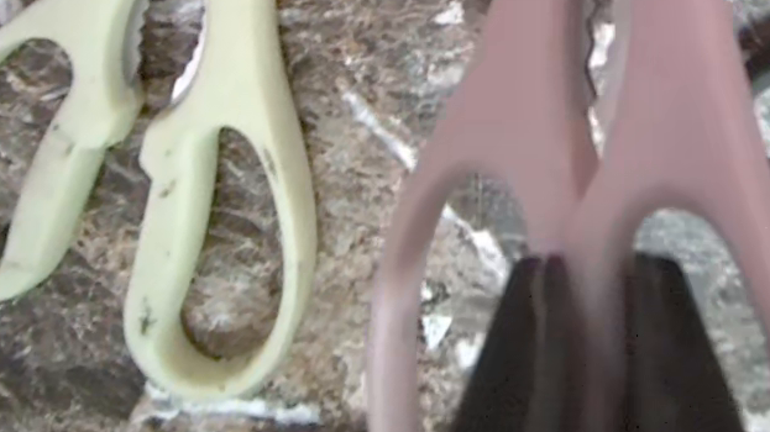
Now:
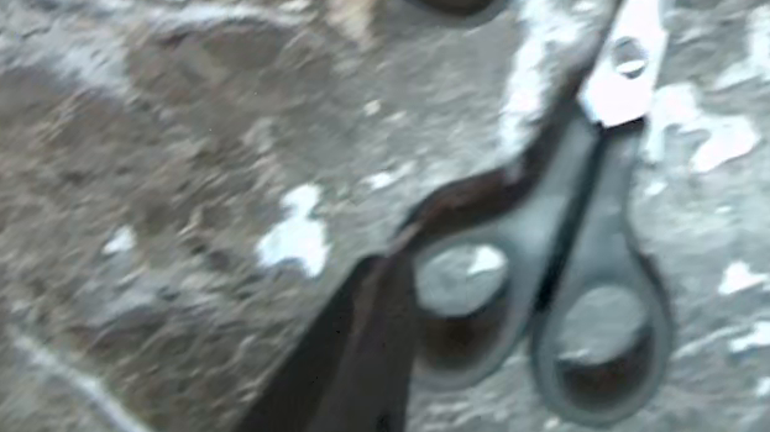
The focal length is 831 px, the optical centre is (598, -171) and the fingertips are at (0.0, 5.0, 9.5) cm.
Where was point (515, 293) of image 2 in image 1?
out of view
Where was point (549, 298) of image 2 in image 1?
out of view
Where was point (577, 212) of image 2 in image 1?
out of view
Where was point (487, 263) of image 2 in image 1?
out of view
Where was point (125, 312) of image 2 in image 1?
[446, 87]
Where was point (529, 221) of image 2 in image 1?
out of view
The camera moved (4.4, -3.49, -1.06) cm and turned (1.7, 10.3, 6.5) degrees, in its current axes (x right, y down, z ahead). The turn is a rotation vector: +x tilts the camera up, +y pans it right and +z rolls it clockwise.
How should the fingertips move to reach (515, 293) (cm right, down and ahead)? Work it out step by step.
Same point in image 1: out of view, so can't triangulate
Depth by eye: about 17.8 cm
Right of the camera: about -1.8 cm
Down from the camera: about 9.3 cm
From the fingertips = (right, down, depth) - fingertips = (-1.8, 9.3, 17.8) - (0.0, 5.0, 9.5) = (-1.8, 4.3, 8.3) cm
If I closed now, would that point be between the fingertips? no
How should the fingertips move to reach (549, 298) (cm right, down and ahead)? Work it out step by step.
Same point in image 1: out of view, so can't triangulate
Depth by eye: about 17.6 cm
Right of the camera: about -1.0 cm
Down from the camera: about 9.3 cm
From the fingertips = (right, down, depth) - fingertips = (-1.0, 9.3, 17.6) - (0.0, 5.0, 9.5) = (-1.0, 4.3, 8.1) cm
If I closed now, would that point be between the fingertips? no
